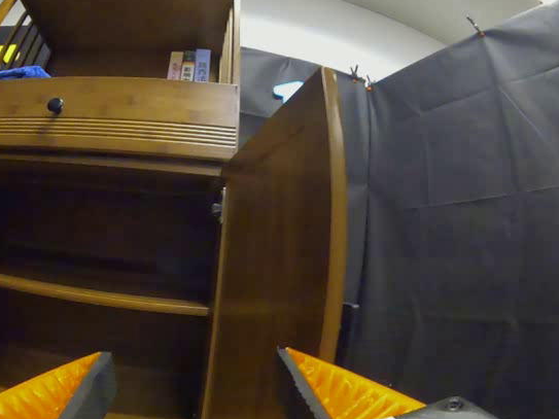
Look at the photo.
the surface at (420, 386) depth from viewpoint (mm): 781
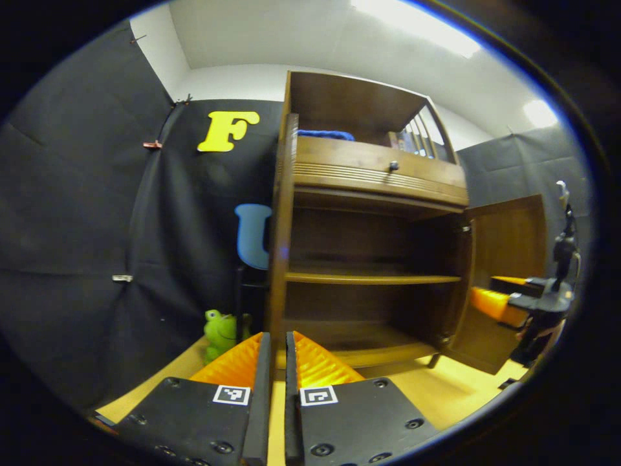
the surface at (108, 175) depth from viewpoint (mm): 469
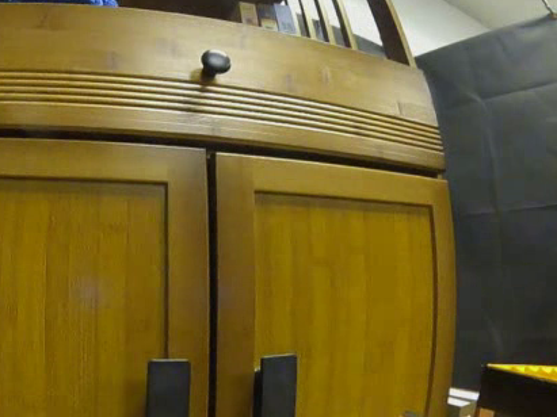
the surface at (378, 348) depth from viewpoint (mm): 402
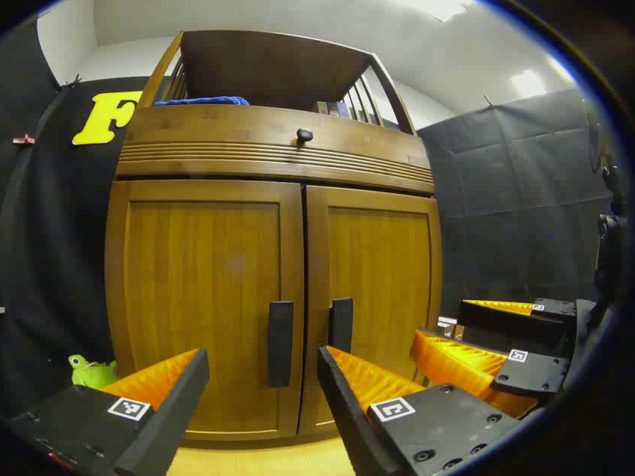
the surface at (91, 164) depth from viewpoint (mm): 522
